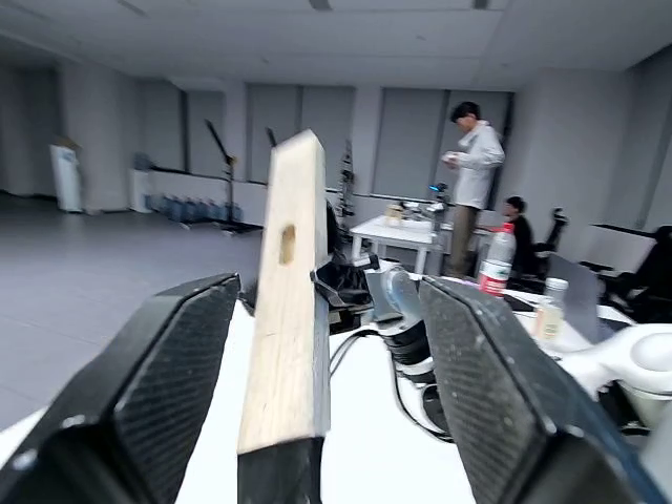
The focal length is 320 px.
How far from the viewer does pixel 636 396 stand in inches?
13.37

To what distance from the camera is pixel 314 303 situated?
0.185m

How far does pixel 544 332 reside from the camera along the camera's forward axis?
0.883m

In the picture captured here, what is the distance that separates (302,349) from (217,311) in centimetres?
8.6

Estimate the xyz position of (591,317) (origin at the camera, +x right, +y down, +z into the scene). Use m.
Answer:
(0.715, 0.135, 0.892)

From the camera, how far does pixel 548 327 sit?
0.878 m

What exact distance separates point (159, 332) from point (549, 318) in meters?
1.026

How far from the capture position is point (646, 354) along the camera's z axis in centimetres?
31.8

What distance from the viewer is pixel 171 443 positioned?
6.2cm

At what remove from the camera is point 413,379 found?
37.0 cm

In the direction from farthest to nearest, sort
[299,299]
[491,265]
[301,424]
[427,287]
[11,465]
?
[491,265] > [299,299] > [301,424] > [427,287] > [11,465]

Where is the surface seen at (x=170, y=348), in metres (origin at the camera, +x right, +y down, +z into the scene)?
(-0.033, 0.016, 0.063)

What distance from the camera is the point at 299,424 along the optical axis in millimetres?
137

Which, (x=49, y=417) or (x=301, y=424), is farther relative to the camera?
(x=301, y=424)

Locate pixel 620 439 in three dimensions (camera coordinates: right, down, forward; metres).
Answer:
(0.039, 0.024, 0.044)

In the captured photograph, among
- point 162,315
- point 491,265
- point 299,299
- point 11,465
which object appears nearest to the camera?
point 11,465

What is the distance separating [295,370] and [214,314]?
85 mm

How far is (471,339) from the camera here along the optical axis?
6.7 centimetres

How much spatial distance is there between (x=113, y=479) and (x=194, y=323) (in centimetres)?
3.0

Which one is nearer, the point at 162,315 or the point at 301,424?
the point at 162,315

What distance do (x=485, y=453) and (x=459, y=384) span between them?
0.046 feet

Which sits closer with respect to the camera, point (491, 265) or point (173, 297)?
point (173, 297)
